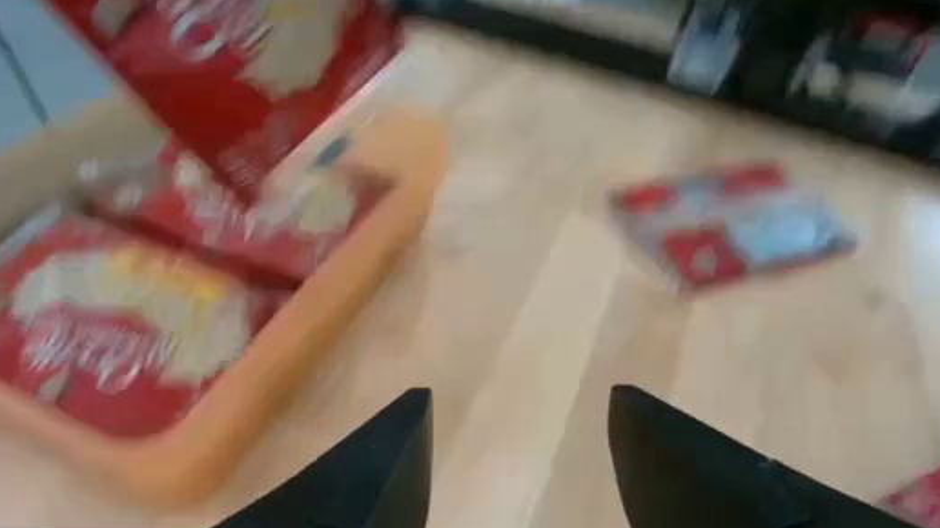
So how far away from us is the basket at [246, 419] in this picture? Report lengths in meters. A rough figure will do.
0.26 metres

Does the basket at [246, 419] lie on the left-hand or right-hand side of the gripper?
left

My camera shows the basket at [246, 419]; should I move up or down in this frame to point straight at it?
down

